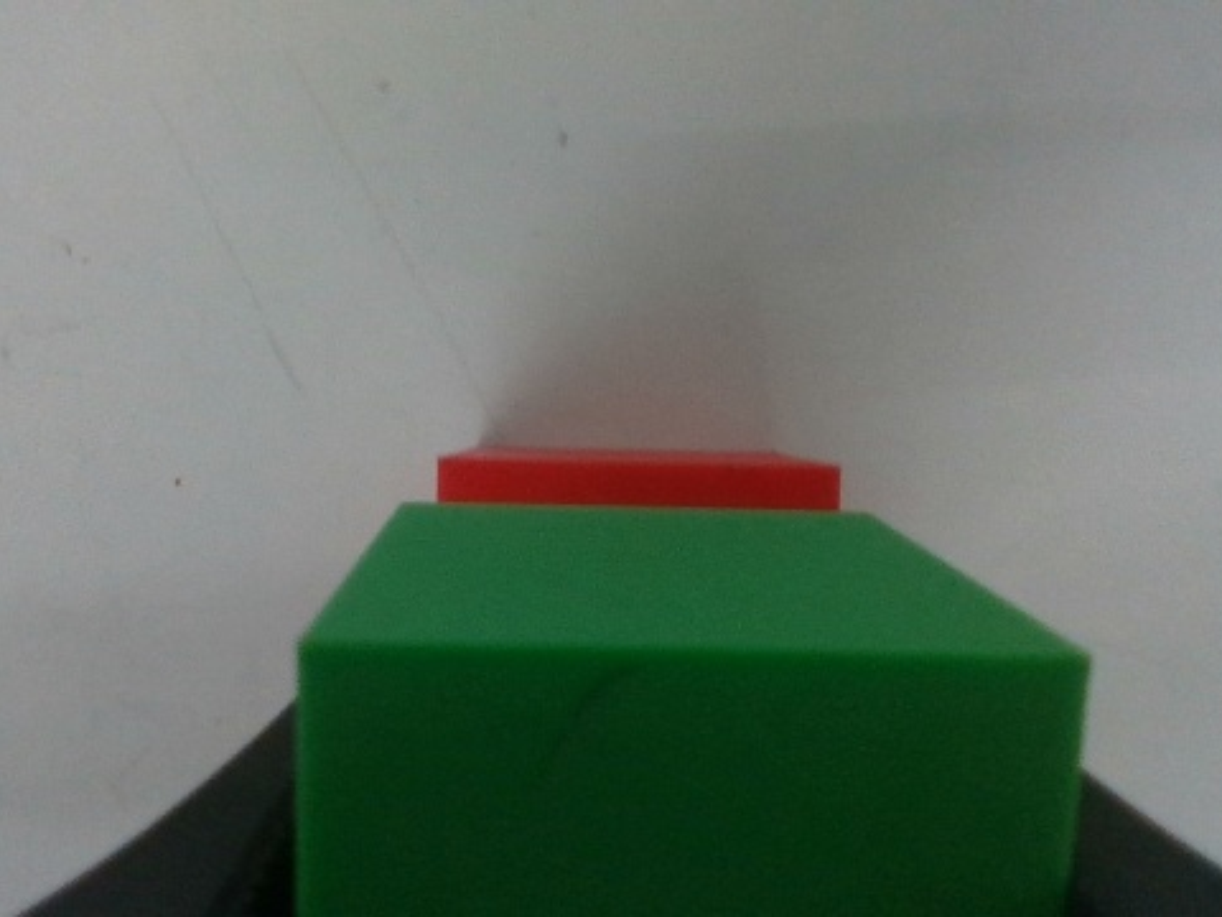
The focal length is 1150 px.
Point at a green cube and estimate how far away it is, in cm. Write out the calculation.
Pixel: (665, 711)
Opposite edges: (301, 710), (1083, 710)
Apparent size = 1083 - 301 = 782 px
True size ≈ 5.2 cm
Distance = focal length × true size / apparent size = 1150 × 5.2 / 782 = 7.6 cm
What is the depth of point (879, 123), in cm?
18.6
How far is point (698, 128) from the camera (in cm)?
18.6
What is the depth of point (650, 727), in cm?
7.4
